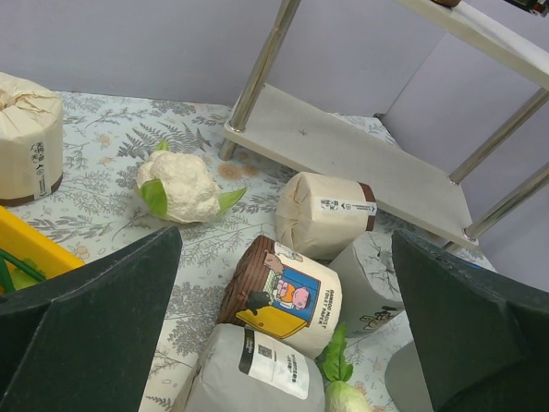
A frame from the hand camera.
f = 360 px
- Lateral offset, tool tip to the labelled cream roll at 323,212? Answer in millimetres. Tell me briefly.
- It's 47 mm to the right.
- Lateral offset, tool tip to the yellow tray at 21,240? Answer in millimetres. Tell me briefly.
- It's 255 mm to the left.
- Lateral offset, tool tip to the grey paper towel roll at 364,268? Answer in millimetres. Tell me briefly.
- It's 90 mm to the right.
